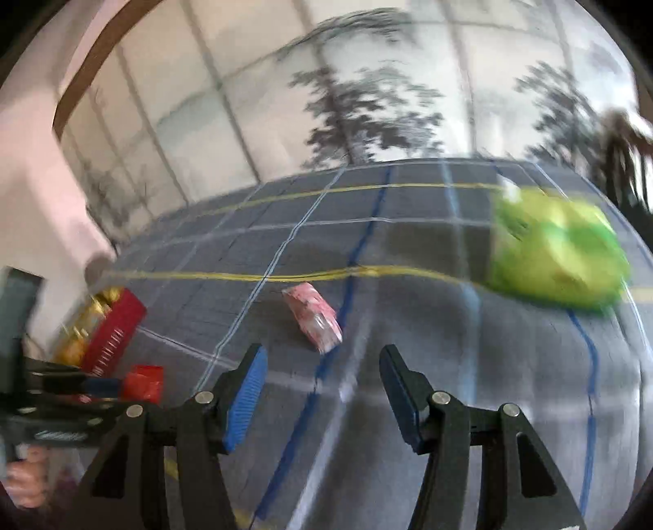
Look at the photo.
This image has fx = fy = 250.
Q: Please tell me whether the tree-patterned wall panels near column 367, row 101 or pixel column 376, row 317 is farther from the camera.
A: The tree-patterned wall panels near column 367, row 101.
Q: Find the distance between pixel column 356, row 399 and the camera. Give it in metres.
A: 0.15m.
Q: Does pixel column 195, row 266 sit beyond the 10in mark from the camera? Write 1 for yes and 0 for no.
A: 1
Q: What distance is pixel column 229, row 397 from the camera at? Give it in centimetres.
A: 7cm.
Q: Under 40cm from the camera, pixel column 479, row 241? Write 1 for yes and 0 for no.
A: 1
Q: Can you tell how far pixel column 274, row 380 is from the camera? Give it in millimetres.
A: 179mm.
